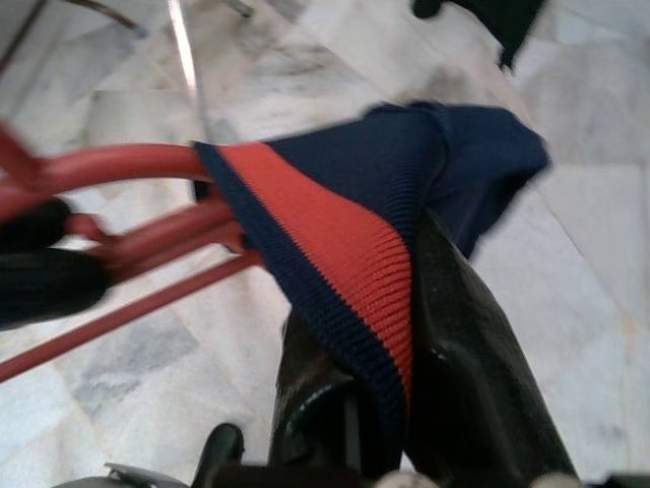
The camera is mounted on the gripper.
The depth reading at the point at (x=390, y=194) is 7.5cm.
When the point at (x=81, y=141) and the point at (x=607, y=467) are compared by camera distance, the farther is the point at (x=81, y=141).
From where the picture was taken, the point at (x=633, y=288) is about 76.1cm away.
